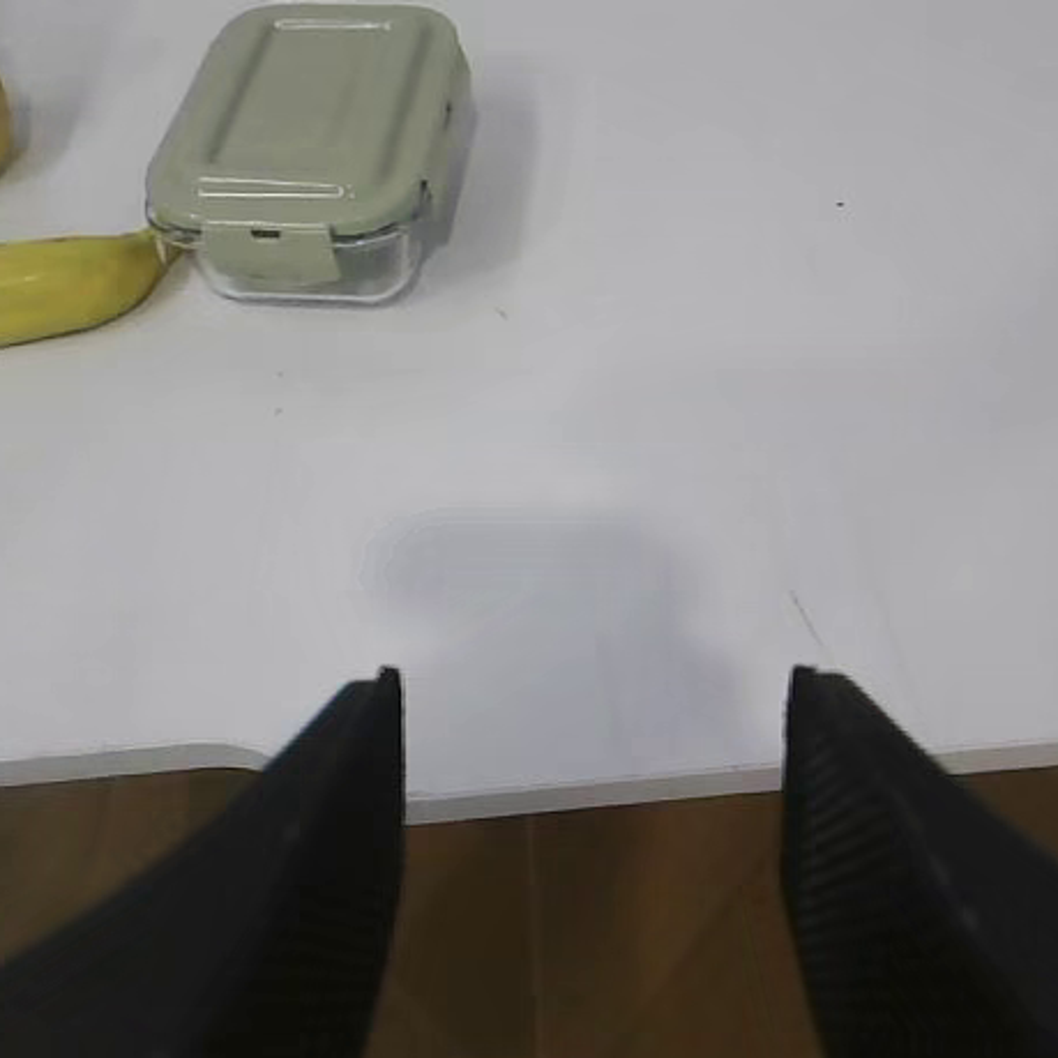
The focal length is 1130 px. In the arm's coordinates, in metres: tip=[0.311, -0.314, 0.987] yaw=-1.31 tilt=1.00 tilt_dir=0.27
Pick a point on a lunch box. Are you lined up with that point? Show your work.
Lunch box: pixel (307, 144)
Where the gripper would land if lowered straight down: (593, 1047)
Offset right in the image ≈ -0.100 m
Offset up in the image ≈ 0.300 m
Image right, in the arm's axes = (cos(yaw), sin(yaw)) = (cos(-1.31), sin(-1.31)) = (0.258, -0.966)
Image up, in the arm's axes = (-sin(yaw), cos(yaw)) = (0.966, 0.258)
Move = offset right × image right + offset up × image up = -0.100 × (0.258, -0.966) + 0.300 × (0.966, 0.258) = (0.264, 0.174) m
New position = tip + move = (0.311, -0.314) + (0.264, 0.174) = (0.575, -0.140) m
Distance to move = √(0.264² + 0.174²) = 0.316 m
Lined up (within 0.02 m)? 0.316 ≥ 0.02, so no
